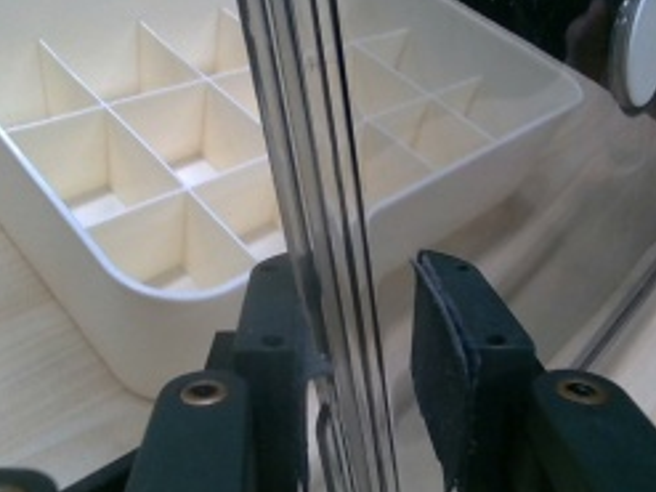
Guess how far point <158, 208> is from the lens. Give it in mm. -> Roughly 227 millimetres from the viewpoint.
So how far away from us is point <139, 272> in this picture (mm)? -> Estimated at 244 millimetres.
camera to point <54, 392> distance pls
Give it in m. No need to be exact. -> Close to 0.21 metres.
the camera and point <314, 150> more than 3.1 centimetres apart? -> yep
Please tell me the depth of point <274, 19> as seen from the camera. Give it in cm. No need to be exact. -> 7 centimetres, roughly.
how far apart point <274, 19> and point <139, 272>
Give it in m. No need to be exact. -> My estimate is 0.19 metres.
